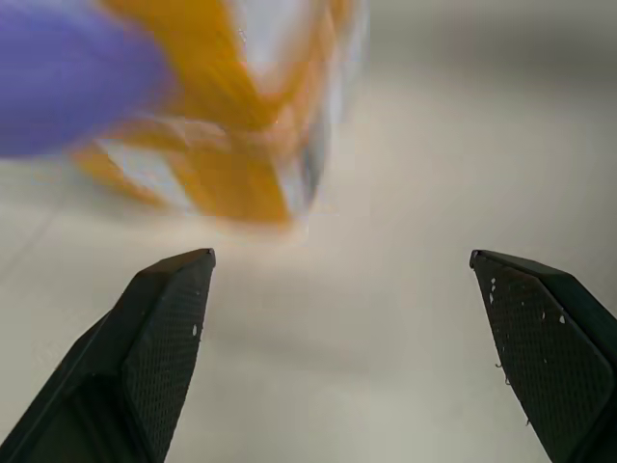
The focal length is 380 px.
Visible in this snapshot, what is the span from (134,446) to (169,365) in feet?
0.046

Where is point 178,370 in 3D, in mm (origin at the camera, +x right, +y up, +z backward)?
(-26, -28, -76)

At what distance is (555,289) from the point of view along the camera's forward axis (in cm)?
7.2

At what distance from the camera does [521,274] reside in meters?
0.080

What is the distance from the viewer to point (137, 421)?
6.1cm

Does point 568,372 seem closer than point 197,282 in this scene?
Yes

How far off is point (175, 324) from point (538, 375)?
0.238ft

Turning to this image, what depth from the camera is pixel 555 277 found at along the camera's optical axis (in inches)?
2.97

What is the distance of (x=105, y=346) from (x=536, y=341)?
7.9cm

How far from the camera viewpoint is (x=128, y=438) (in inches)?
2.40

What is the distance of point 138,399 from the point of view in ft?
0.200

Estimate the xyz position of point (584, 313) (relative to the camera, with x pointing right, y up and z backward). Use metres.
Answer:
(0.048, -0.014, -0.066)

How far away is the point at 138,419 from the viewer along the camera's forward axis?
0.061 metres

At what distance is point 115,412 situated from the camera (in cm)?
5.9

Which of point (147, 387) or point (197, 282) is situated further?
point (197, 282)

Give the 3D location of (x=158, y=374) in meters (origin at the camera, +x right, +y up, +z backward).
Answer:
(-0.027, -0.025, -0.067)

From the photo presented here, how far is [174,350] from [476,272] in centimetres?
7.6

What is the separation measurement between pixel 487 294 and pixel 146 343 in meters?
0.080

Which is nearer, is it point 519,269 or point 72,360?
point 72,360

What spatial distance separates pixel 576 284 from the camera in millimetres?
74
